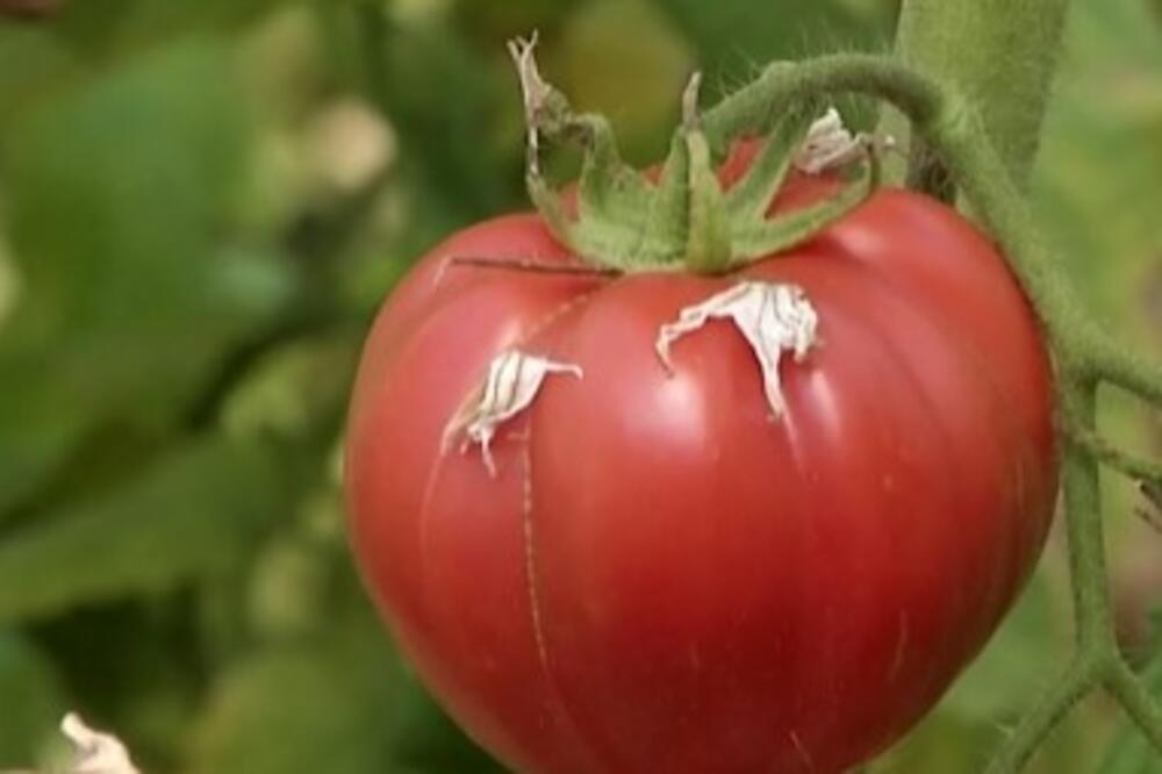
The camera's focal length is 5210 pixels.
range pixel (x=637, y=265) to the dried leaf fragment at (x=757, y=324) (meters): 0.027
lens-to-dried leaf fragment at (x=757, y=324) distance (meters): 0.591
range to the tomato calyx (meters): 0.611
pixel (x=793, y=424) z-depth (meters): 0.592
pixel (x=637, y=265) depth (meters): 0.613
